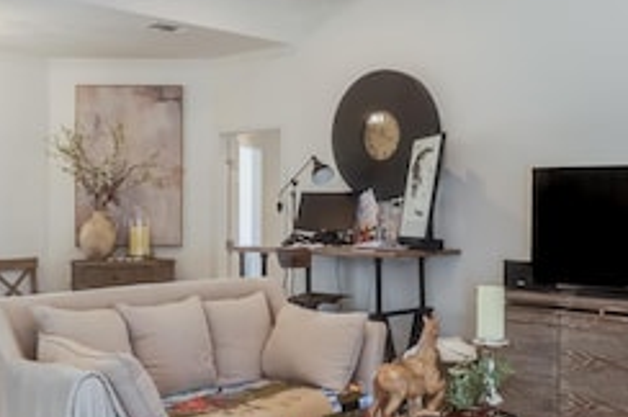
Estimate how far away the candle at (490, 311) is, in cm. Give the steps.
Edge pixels: (490, 284), (490, 346)
Actual size ≈ 22.7 cm
Size in pixels = 346 − 284 = 62 px
Focal length ≈ 850 px
Distance = focal length × actual size / size in pixels = 850 × 22.7 / 62 = 311.2 cm
